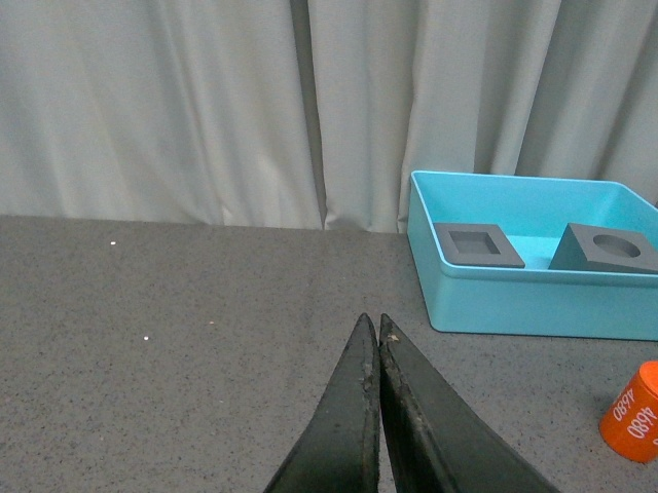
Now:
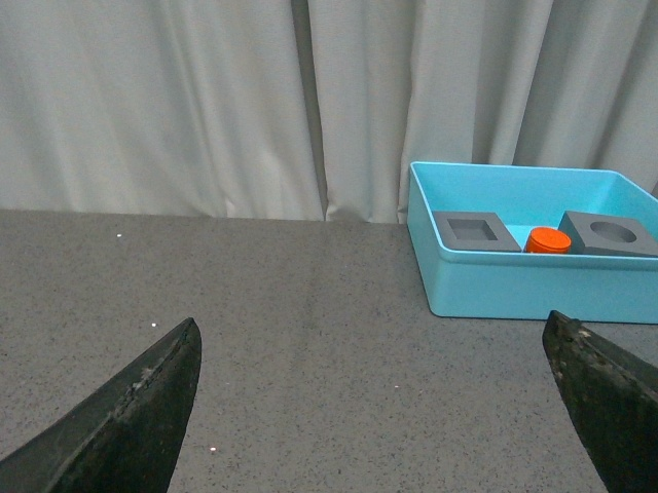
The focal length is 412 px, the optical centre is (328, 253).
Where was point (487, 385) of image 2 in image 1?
[489, 405]
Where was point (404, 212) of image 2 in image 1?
[404, 221]
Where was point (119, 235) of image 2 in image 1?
[113, 243]
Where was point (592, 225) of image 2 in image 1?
[595, 238]
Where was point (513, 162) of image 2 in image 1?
[515, 173]
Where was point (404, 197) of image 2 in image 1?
[404, 207]
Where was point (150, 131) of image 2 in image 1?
[146, 137]
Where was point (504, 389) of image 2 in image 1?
[506, 410]
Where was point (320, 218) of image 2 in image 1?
[318, 227]
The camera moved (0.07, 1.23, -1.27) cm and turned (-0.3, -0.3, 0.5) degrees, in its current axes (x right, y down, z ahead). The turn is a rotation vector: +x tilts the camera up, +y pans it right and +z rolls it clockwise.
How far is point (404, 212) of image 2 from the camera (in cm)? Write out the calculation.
In image 1: (404, 221)
Lens distortion: small
Corrected for the turn = (404, 221) rotated by (0.3, 0.3, -0.5) degrees = (406, 218)
Disparity in y = 218 - 212 = 6 px, too small to triangulate
Estimated depth ≈ 67.0 cm
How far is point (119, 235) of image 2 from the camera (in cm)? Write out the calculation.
In image 1: (113, 243)
Lens distortion: small
Corrected for the turn = (113, 243) rotated by (0.3, 0.3, -0.5) degrees = (116, 243)
Disparity in y = 243 - 235 = 8 px, too small to triangulate
Estimated depth ≈ 62.1 cm
